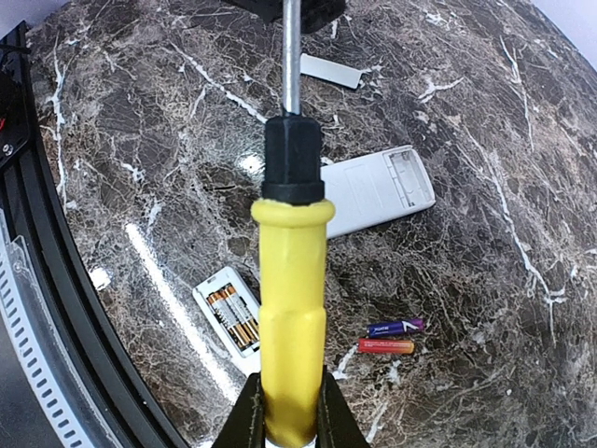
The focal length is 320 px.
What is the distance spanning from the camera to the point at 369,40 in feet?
0.95

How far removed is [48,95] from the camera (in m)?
0.29

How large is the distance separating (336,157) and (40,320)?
0.31 metres

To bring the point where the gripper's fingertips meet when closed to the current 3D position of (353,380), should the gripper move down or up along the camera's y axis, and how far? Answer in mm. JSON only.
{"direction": "down", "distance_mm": 65}

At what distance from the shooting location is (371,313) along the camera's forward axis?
0.754ft

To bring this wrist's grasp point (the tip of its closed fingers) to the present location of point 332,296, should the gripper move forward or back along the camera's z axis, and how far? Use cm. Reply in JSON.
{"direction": "forward", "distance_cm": 14.0}

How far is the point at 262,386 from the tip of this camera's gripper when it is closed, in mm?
18

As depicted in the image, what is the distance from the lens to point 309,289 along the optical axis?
0.07 metres

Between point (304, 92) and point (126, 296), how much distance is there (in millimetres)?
235

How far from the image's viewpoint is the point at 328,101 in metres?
0.27

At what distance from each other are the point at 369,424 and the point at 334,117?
0.821 ft

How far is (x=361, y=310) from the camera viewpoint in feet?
0.76

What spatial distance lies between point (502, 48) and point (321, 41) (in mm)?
233

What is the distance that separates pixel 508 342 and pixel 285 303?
25.6cm

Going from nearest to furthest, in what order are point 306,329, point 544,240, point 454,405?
point 306,329
point 454,405
point 544,240

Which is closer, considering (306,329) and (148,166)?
(306,329)

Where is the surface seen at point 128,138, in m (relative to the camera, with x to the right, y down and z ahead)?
(-0.152, -0.081, 0.268)

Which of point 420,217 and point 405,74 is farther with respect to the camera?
point 405,74

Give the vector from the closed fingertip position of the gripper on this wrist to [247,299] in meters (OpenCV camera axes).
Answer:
(-0.029, -0.001, 0.121)

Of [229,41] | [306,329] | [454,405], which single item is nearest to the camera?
[306,329]

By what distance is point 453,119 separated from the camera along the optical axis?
0.27 meters

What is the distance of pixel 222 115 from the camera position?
27.0 centimetres

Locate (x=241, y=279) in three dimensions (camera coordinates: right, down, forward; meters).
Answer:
(-0.034, 0.039, 0.223)

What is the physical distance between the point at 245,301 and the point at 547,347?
278 mm

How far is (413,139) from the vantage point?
0.26m

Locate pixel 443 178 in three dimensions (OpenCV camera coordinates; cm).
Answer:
(13.4, -4.0, 25.4)

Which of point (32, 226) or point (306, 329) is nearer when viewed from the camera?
point (306, 329)
